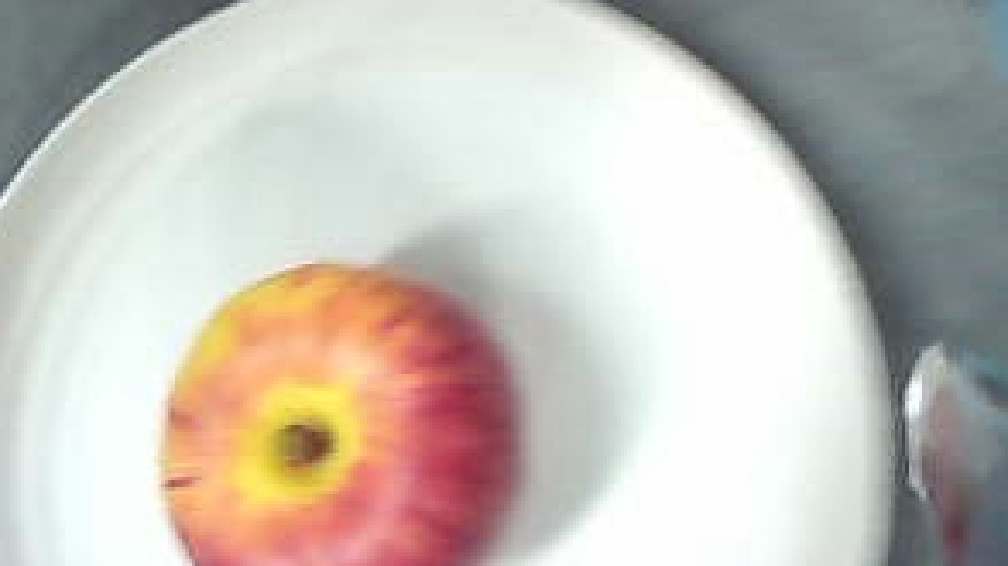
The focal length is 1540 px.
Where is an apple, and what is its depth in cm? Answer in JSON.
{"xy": [341, 406], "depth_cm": 27.6}
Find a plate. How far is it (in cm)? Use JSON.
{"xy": [485, 135], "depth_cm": 35.2}
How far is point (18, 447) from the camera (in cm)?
33.3
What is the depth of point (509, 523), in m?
0.33
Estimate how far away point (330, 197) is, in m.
0.36
